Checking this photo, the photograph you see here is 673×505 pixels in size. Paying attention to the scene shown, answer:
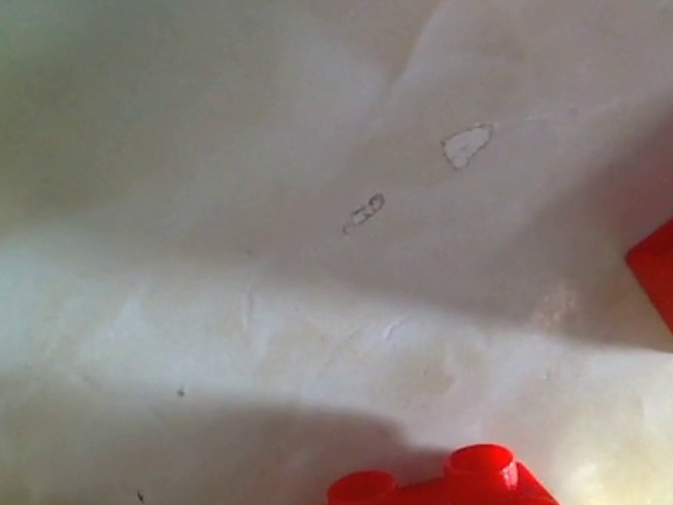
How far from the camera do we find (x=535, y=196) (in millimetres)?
92

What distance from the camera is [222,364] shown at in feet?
0.294

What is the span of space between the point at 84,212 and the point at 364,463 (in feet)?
0.169

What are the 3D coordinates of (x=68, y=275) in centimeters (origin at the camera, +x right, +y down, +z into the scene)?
(-3.5, 0.3, 8.6)

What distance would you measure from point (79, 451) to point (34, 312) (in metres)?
0.020

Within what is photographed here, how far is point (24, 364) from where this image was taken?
0.087 meters

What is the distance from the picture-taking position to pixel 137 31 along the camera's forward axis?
0.084 meters

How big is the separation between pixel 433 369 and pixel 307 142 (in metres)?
0.036

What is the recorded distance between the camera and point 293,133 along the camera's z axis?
8.8 centimetres

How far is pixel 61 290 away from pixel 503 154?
2.43 inches

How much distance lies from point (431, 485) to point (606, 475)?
0.029 metres

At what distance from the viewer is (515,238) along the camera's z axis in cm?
9.2

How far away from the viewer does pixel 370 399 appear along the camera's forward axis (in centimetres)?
9.2

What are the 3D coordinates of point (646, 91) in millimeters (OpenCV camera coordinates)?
(42, -22, 92)

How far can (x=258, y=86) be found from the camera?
0.284 feet

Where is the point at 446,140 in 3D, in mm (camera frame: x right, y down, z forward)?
(15, -15, 90)

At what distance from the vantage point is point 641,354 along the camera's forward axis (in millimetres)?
96
